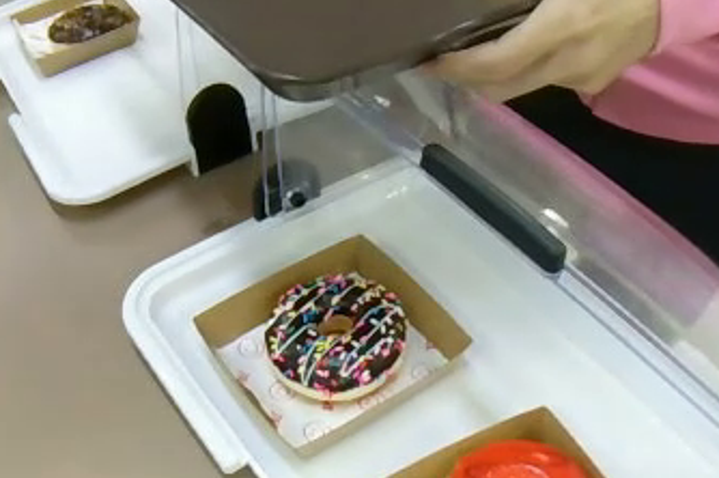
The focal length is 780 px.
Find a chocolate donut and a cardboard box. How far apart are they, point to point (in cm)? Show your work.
Chocolate donut: pixel (336, 330), depth ≈ 50.4 cm
Cardboard box: pixel (246, 308), depth ≈ 52.4 cm
Gap in the image plane ≈ 6.9 cm
Depth gap = 52.4 - 50.4 = 2.0 cm
Straight-line distance = √(gap in the image plane² + depth gap²) = √(6.9² + 2.0²) = 7.2 cm
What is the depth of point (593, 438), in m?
0.50
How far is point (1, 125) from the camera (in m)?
0.68
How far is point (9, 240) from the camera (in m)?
0.58
